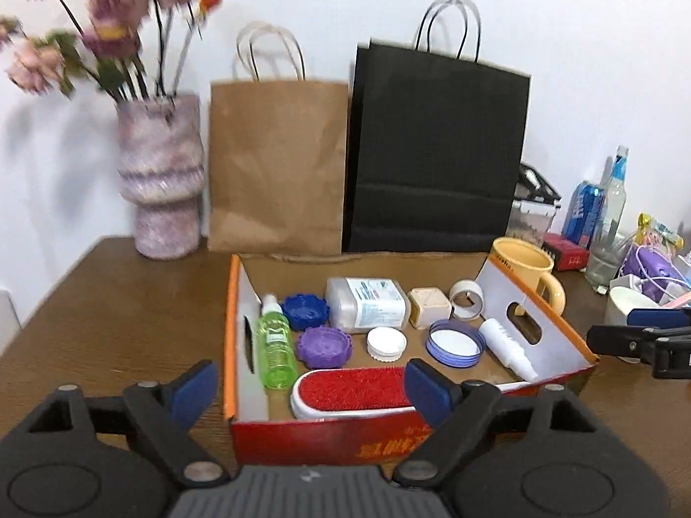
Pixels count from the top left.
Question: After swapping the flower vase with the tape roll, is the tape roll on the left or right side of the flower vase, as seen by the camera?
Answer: left

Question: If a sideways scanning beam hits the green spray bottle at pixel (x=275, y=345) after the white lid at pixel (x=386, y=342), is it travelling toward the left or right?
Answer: left

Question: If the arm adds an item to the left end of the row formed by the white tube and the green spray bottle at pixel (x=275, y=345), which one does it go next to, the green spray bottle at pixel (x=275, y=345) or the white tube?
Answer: the green spray bottle

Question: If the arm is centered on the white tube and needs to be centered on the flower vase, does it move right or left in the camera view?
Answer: left

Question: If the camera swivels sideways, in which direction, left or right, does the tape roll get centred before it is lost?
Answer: right

